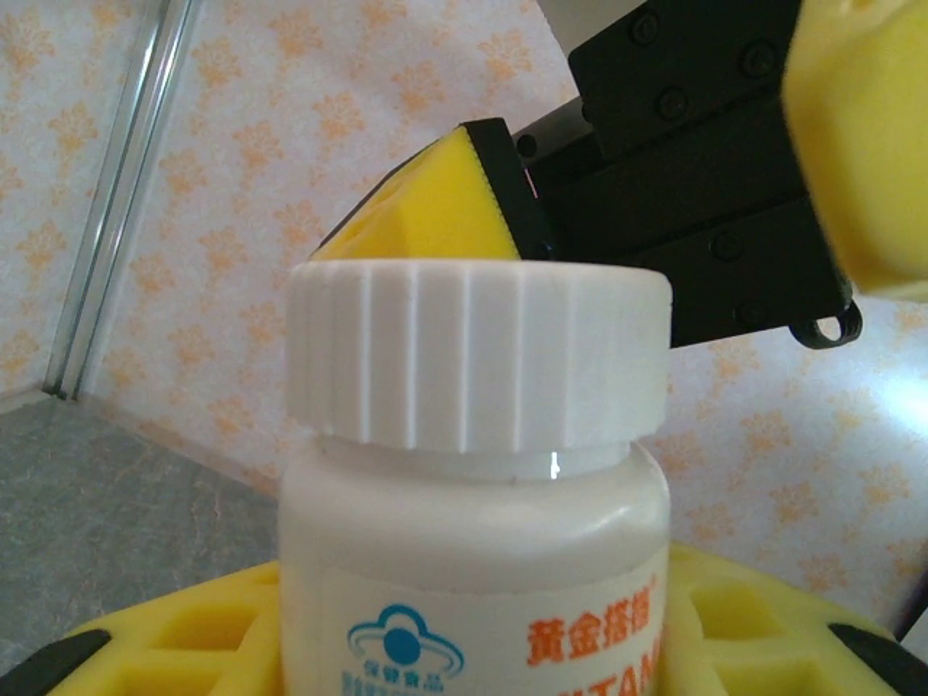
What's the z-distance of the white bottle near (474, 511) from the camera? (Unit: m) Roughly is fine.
0.05 m
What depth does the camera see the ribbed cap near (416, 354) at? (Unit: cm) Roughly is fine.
5 cm
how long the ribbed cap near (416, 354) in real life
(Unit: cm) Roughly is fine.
4 cm
